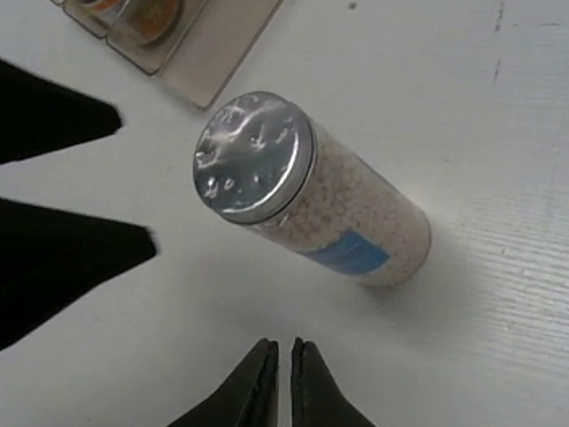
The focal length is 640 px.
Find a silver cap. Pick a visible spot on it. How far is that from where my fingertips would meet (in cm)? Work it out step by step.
Where the fingertips would meet: pixel (286, 355), depth ≈ 14.9 cm
Silver cap: pixel (256, 145), depth ≈ 27.2 cm
Ahead = object depth - fingertip depth = 27.2 - 14.9 = 12.3 cm
Right of the fingertips ≈ -1.8 cm
Down from the fingertips ≈ -7.6 cm
Distance = sqrt(ahead^2 + right^2 + down^2) = sqrt(12.3^2 + (-1.8)^2 + (-7.6)^2) = 14.6 cm
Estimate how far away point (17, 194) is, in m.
0.617
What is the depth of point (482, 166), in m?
0.377
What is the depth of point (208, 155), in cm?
28.6
